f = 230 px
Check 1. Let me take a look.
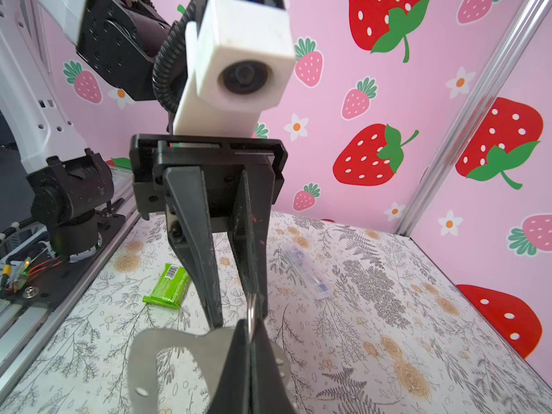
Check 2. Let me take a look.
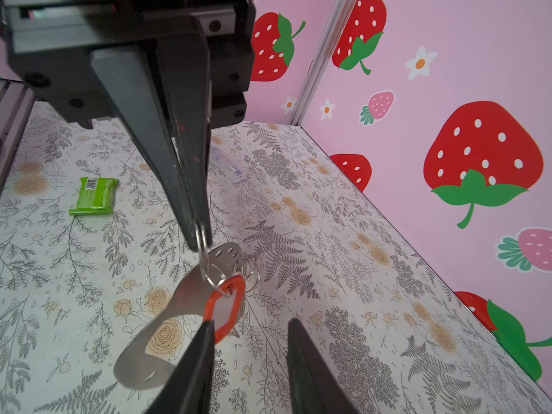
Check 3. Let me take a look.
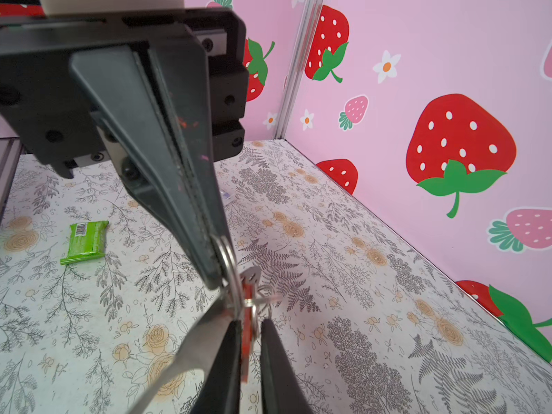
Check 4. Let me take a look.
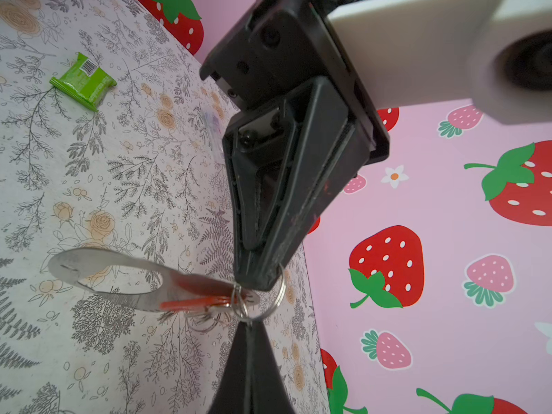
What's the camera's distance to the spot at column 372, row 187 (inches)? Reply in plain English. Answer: The range from the camera to the spot at column 372, row 187 is 27.3 inches.
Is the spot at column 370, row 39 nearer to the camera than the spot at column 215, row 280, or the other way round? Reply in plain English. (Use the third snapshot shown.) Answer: Of the spot at column 215, row 280 and the spot at column 370, row 39, the lower depth value goes to the spot at column 215, row 280.
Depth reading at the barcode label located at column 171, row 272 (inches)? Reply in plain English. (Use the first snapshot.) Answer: The camera is separated from the barcode label located at column 171, row 272 by 14.0 inches.
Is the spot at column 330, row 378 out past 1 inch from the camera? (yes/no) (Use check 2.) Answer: Yes.
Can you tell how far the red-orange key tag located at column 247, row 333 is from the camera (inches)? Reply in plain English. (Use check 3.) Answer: The red-orange key tag located at column 247, row 333 has a depth from the camera of 3.4 inches.
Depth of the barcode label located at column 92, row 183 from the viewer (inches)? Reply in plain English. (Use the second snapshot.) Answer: From where the picture was taken, the barcode label located at column 92, row 183 is about 13.1 inches away.
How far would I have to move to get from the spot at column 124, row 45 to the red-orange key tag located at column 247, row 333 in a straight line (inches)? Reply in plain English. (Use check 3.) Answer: distance from the spot at column 124, row 45 to the red-orange key tag located at column 247, row 333 is roughly 4.2 inches
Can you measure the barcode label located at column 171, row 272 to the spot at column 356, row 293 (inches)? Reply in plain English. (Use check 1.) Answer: The actual distance between the barcode label located at column 171, row 272 and the spot at column 356, row 293 is close to 13.3 inches.
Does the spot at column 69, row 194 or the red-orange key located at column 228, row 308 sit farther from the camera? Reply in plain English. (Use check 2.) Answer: Of the spot at column 69, row 194 and the red-orange key located at column 228, row 308, the more distant from the viewpoint is the spot at column 69, row 194.
